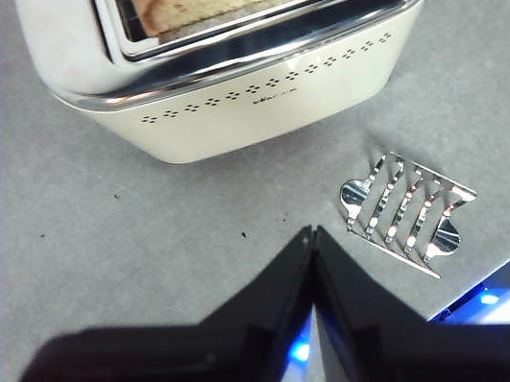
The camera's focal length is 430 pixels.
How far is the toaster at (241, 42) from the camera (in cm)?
26.7
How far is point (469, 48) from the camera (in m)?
0.443
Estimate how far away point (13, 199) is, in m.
0.405
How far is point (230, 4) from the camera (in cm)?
24.1
